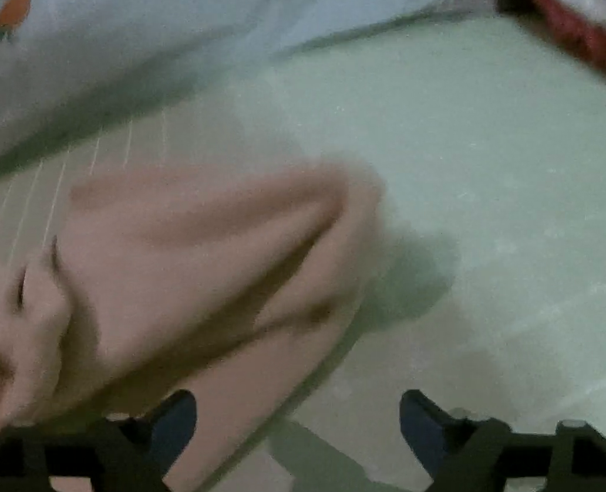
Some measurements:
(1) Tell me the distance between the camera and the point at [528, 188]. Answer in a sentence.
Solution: That's 24.3 cm.
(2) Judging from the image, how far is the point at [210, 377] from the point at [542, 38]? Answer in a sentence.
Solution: They're about 48.8 cm apart.
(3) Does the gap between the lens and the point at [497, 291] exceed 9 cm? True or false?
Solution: True.
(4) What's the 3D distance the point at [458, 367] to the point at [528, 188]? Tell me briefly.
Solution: Estimated: 13.3 cm.
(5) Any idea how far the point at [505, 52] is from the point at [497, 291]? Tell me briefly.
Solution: 31.3 cm
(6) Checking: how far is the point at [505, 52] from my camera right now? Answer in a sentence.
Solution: Its depth is about 38.5 cm.
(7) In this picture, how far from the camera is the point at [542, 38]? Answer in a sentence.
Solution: The depth is 40.7 cm.
